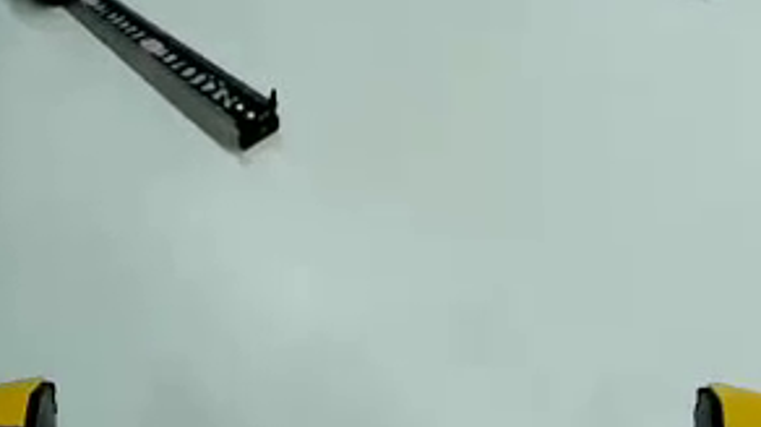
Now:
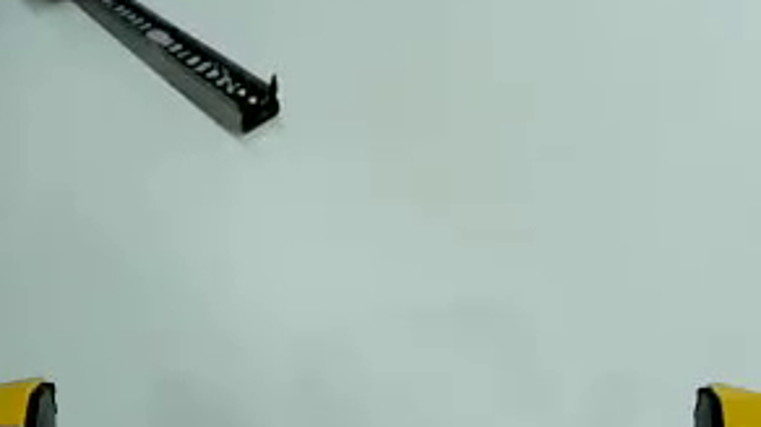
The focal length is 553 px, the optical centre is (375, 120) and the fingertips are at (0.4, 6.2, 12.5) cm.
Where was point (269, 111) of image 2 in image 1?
[268, 127]
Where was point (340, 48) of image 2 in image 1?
[340, 59]
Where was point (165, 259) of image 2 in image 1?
[159, 279]
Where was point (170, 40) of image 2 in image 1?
[164, 50]
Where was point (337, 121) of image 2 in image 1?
[337, 132]
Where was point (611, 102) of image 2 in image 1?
[619, 118]
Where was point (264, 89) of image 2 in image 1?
[263, 104]
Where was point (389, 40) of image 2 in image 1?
[391, 51]
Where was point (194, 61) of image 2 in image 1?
[189, 72]
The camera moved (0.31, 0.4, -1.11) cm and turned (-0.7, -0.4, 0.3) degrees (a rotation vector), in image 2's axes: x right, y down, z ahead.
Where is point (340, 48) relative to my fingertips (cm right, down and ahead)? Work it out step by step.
Same point in image 1: (340, 59)
Lens distortion: small
With the camera's turn undone = (340, 59) rotated by (0.7, 0.4, -0.3) degrees = (343, 52)
Parallax in y = 52 − 48 = 4 px, too small to triangulate
Depth by eye ≈ 33.2 cm
Right of the camera = (x − centre x) × depth / focal length = (340 − 375) × 33.2 / 553 = -2.1 cm
Down from the camera = (y − centre y) × depth / focal length = (48 − 120) × 33.2 / 553 = -4.3 cm
Offset = (right, down, depth) − fingertips = (-2.1, -4.3, 33.2) − (0.4, 6.2, 12.5) = (-2.5, -10.5, 20.7) cm
Between the fingers? no
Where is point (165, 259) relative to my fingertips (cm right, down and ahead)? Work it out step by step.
Same point in image 1: (159, 279)
Lens distortion: too large to triangulate
Depth by eye ≈ 21.6 cm
Right of the camera ≈ -8.8 cm
Down from the camera ≈ 5.8 cm
Offset = (right, down, depth) − fingertips = (-8.8, 5.8, 21.6) − (0.4, 6.2, 12.5) = (-9.2, -0.4, 9.1) cm
Between the fingers? no
